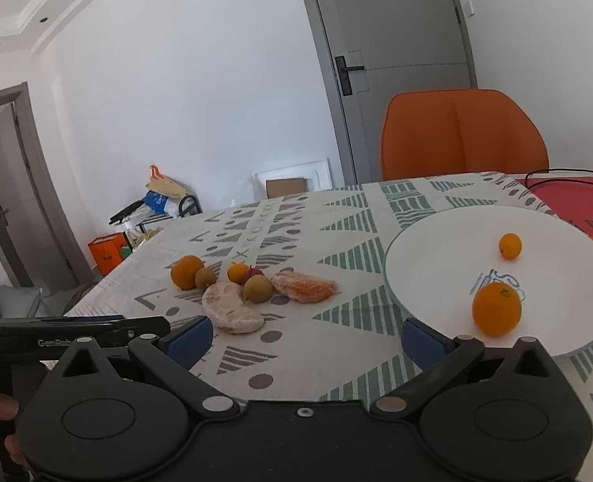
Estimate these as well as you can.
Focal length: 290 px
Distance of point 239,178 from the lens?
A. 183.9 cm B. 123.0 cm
A. 183.9 cm
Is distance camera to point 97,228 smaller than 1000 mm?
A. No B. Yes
A. No
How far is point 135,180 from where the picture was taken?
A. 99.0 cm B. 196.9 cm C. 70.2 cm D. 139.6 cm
B. 196.9 cm
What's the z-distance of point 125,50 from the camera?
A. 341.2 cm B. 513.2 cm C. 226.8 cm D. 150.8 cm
D. 150.8 cm
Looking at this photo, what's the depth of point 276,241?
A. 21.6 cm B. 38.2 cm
B. 38.2 cm
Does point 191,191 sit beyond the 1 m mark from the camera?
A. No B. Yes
B. Yes
